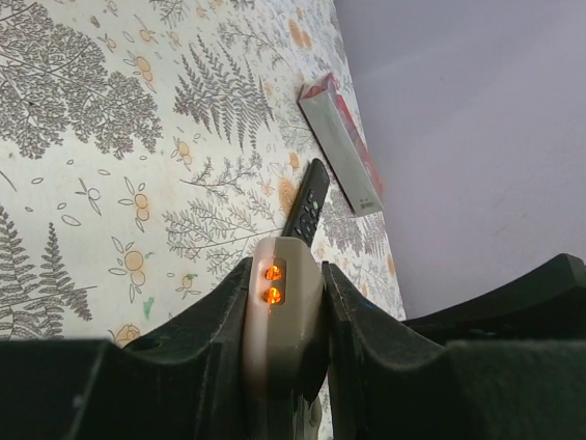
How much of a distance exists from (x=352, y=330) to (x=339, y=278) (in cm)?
3.9

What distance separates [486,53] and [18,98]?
73.9 centimetres

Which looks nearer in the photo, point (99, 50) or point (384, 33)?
point (99, 50)

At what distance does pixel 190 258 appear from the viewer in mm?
266

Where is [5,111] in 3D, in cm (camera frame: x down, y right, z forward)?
(-4.8, -12.8, 18.0)

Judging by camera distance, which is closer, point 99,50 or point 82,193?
point 82,193

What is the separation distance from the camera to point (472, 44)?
71.8 centimetres

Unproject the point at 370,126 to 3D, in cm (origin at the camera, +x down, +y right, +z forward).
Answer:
(-18.5, 15.4, 80.2)

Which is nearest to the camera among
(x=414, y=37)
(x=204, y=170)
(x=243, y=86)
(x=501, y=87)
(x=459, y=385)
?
(x=459, y=385)

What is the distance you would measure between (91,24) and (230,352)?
0.232m

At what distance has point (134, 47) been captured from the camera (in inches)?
10.37

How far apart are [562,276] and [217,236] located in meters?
0.213

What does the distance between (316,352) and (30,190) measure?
6.09 inches

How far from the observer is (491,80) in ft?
2.312

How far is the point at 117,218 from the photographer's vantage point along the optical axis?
222 millimetres

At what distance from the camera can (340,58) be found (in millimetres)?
729

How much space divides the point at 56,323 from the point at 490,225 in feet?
2.289

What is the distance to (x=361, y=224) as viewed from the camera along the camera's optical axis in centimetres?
61.9

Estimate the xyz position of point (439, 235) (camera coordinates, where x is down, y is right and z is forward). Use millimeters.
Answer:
(28, 270, 748)

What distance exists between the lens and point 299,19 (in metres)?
0.571

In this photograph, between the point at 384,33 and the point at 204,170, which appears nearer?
the point at 204,170

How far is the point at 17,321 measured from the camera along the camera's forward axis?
0.166 m

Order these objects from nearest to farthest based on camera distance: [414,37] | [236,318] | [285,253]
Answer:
[236,318] < [285,253] < [414,37]
